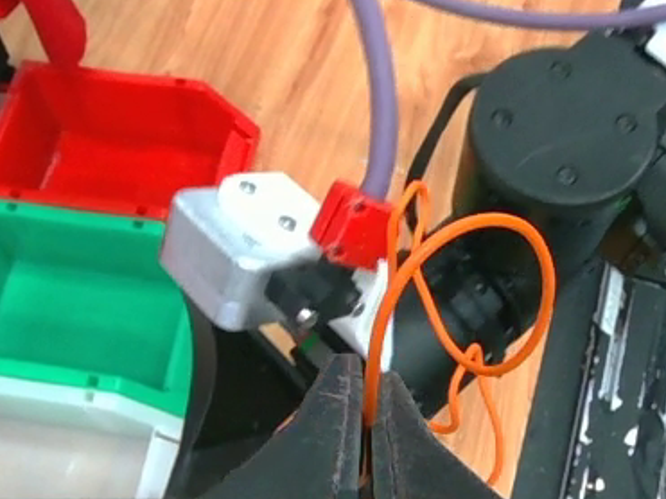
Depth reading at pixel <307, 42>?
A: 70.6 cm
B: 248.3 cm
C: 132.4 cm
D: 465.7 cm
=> A: 70.6 cm
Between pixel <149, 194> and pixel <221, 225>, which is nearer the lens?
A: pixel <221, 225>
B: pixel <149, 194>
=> A: pixel <221, 225>
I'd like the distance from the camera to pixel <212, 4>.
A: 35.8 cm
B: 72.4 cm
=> B: 72.4 cm
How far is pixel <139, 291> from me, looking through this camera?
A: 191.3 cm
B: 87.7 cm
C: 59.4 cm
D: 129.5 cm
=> C: 59.4 cm
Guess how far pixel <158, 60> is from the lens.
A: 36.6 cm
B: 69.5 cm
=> B: 69.5 cm
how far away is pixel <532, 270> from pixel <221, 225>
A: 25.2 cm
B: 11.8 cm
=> B: 11.8 cm
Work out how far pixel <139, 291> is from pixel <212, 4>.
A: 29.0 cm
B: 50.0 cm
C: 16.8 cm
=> A: 29.0 cm
